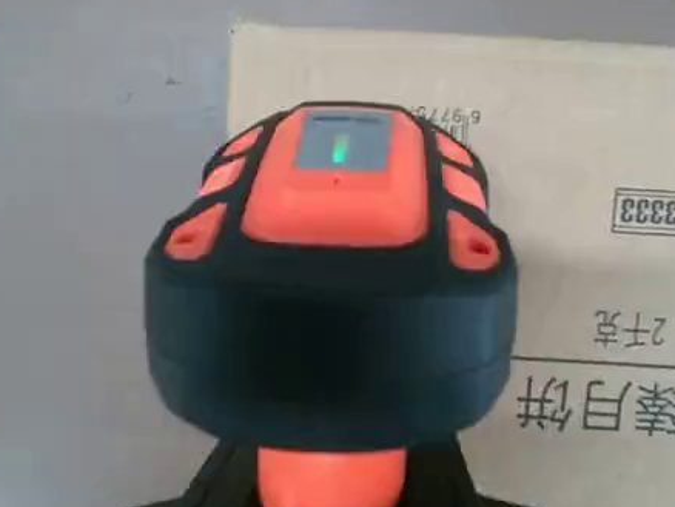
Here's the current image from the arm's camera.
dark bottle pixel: no dark bottle visible
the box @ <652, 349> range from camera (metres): 0.20
